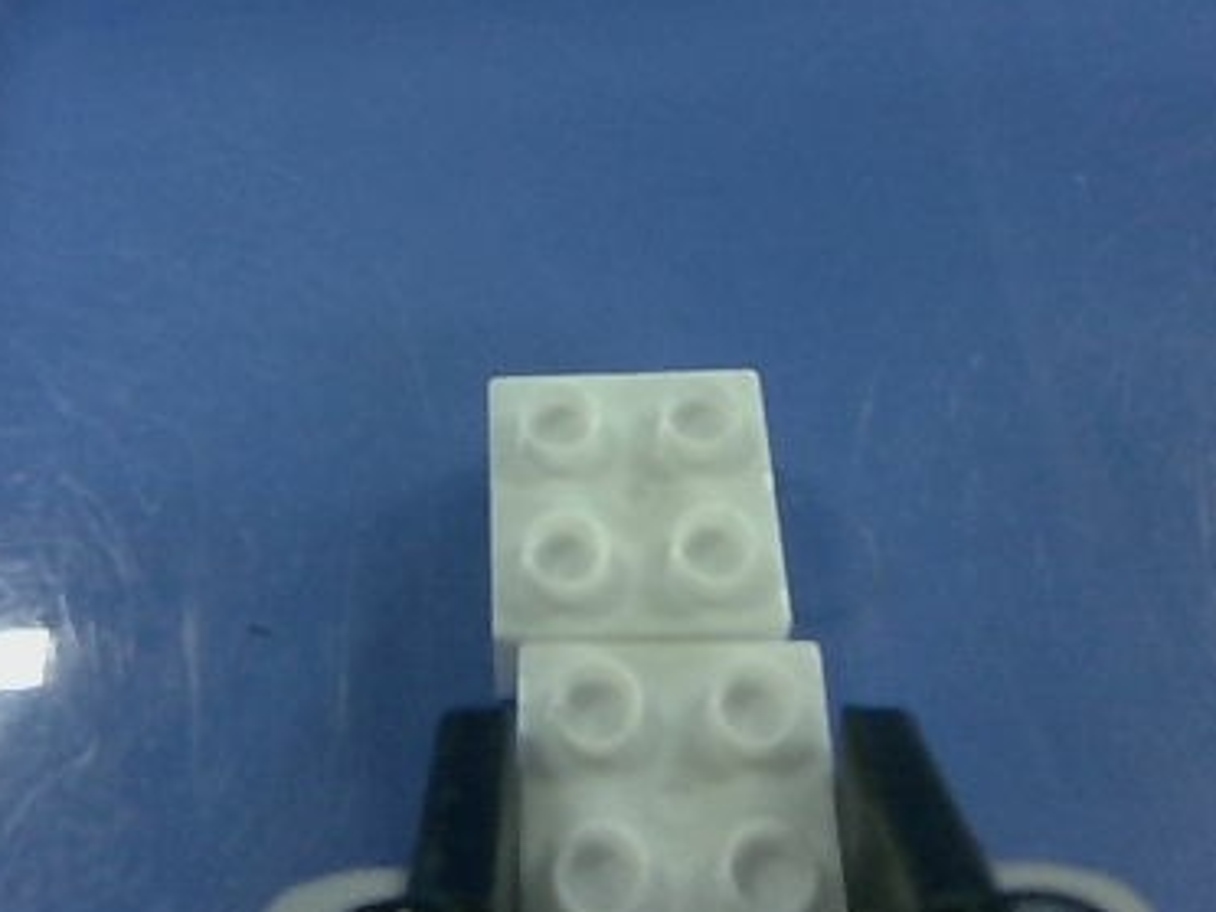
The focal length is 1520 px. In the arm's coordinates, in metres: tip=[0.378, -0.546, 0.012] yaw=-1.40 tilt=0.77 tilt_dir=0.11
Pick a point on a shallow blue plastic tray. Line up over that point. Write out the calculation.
Shallow blue plastic tray: pixel (1070, 67)
Spot straight below the gripper: (677, 802)
Error right in the image ≈ 0.068 m
Error up in the image ≈ 0.114 m
Image right, in the arm's axes = (cos(yaw), sin(yaw)) = (cos(-1.40), sin(-1.40)) = (0.170, -0.985)
Image up, in the arm's axes = (-sin(yaw), cos(yaw)) = (0.985, 0.170)
Move = error right × image right + error up × image up = 0.068 × (0.170, -0.985) + 0.114 × (0.985, 0.170) = (0.124, -0.048) m
Goal = tip + move = (0.378, -0.546) + (0.124, -0.048) = (0.502, -0.594) m
Length of the move = √(0.124² + (-0.048)²) = 0.133 m
Lined up already (within 0.02 m)? 0.133 ≥ 0.02, so no
